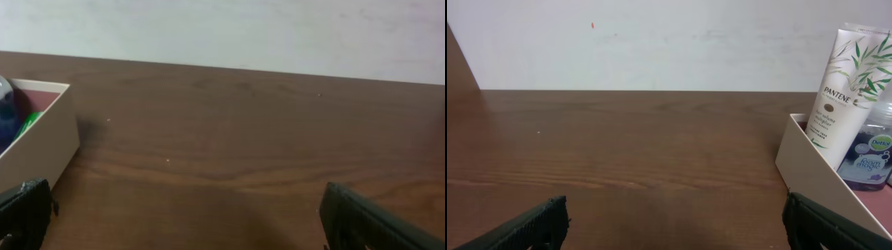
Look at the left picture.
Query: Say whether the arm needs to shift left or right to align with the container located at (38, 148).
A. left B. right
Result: A.
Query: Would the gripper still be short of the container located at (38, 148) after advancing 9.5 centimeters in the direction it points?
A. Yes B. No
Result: A.
